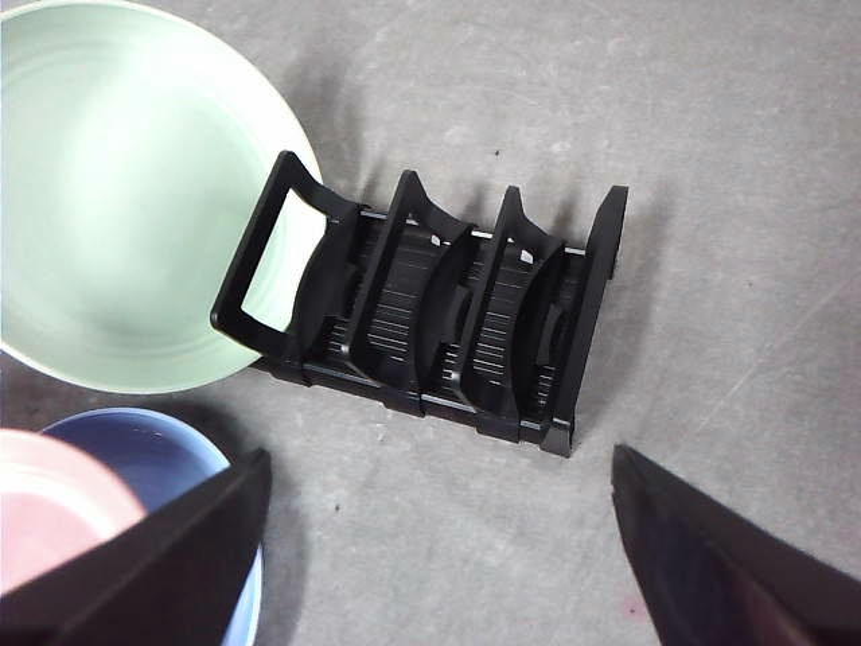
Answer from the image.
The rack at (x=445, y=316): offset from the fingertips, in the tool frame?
0.1 inches to the right, then 2.0 inches down, then 8.6 inches forward
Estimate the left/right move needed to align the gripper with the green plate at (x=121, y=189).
6.8 inches to the left
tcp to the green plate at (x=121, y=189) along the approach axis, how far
8.9 inches
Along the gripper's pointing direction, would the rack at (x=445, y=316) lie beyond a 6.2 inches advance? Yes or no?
Yes
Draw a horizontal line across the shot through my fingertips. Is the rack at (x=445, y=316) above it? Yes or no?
Yes
